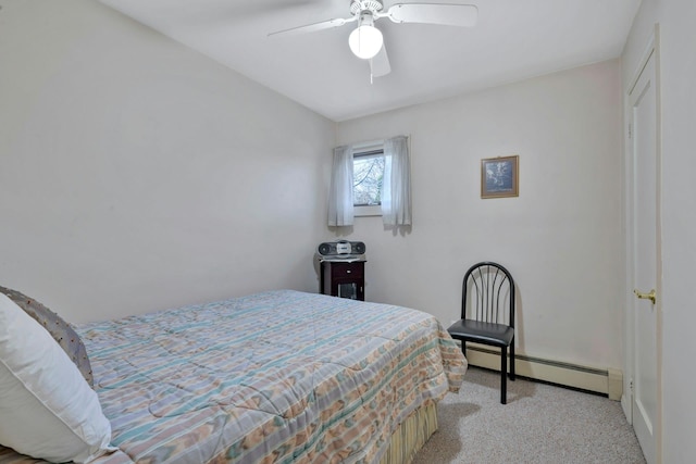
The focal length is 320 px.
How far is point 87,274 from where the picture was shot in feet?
5.94

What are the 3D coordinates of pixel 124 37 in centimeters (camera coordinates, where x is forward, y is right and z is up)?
(198, -138, 120)

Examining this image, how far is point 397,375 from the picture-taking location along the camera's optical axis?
1500 millimetres

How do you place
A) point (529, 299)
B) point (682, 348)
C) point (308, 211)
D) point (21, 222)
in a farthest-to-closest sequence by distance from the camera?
point (308, 211) → point (529, 299) → point (21, 222) → point (682, 348)

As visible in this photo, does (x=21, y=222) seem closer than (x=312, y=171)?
Yes

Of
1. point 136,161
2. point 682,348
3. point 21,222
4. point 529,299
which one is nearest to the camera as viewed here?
point 682,348

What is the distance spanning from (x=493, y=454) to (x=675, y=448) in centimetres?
80

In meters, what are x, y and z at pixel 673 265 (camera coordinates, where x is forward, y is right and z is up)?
(1.22, 1.24, -0.13)

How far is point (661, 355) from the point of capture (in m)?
1.35

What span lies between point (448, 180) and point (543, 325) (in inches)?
57.9

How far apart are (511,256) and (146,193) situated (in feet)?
9.28

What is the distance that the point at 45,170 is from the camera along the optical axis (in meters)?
1.67

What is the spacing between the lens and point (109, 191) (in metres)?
1.91

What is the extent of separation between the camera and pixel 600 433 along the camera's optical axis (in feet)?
6.23

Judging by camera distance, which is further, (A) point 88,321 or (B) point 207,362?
(A) point 88,321

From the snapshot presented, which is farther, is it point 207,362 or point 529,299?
point 529,299

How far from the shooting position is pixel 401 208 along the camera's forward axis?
10.5 ft

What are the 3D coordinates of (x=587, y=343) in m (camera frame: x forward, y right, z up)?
(2.45, 1.83, -0.86)

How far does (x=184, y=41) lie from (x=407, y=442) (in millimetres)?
2881

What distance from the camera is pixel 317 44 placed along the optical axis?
2232mm

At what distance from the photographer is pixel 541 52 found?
2.31 metres

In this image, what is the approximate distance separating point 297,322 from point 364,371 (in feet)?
1.98

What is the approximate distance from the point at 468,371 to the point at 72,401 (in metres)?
2.78
